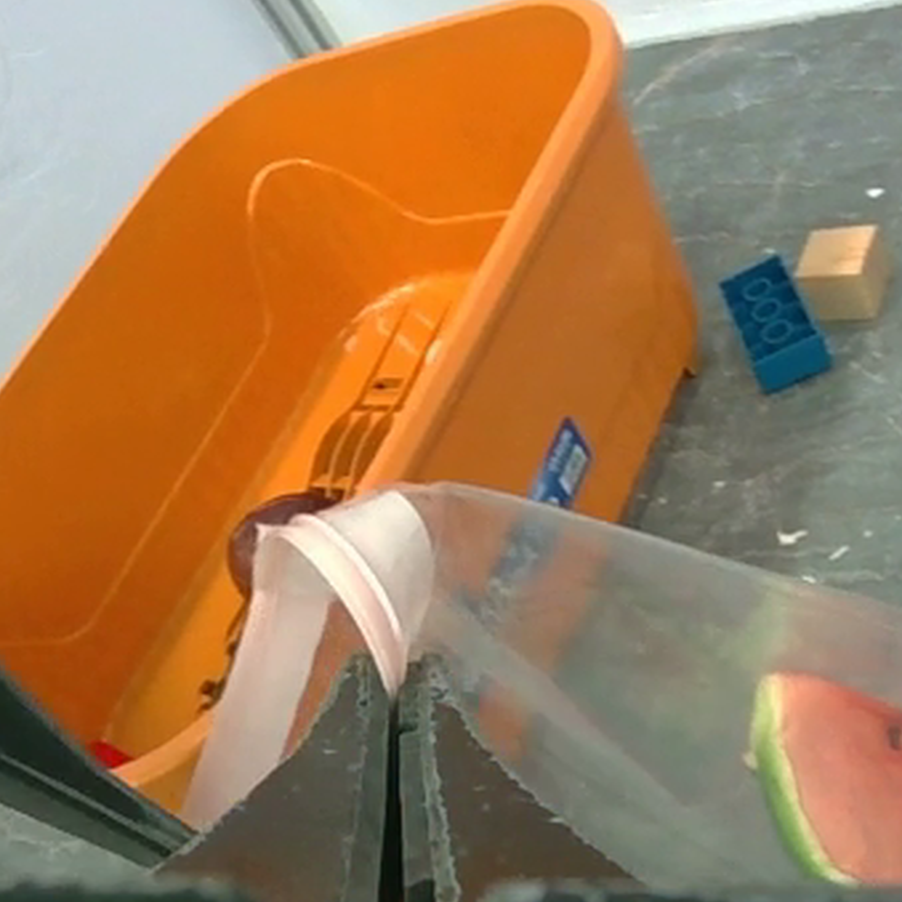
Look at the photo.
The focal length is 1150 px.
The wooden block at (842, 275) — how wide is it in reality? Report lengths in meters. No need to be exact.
About 0.04 m, judging by the image.
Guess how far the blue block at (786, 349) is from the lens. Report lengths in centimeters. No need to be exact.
Roughly 50 cm from the viewpoint.
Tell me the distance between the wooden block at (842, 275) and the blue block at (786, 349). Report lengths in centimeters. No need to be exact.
Close to 4 cm.
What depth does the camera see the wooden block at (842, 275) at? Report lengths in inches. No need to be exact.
19 in or so.
